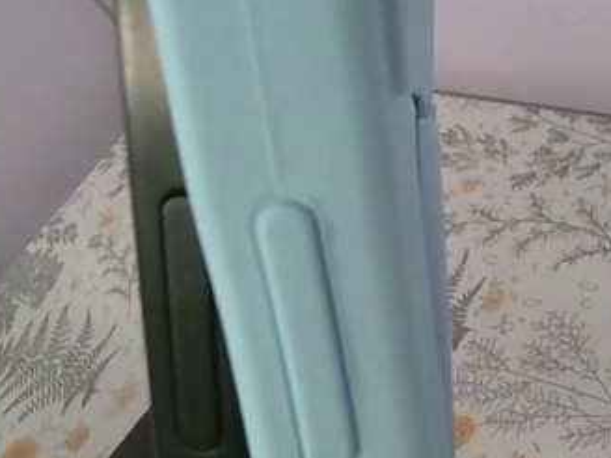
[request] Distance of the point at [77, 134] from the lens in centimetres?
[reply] 84.7
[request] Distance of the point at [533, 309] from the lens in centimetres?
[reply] 42.1
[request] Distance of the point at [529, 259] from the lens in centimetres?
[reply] 44.4
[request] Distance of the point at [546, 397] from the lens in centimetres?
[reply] 38.3
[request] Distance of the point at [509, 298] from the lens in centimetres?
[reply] 43.5
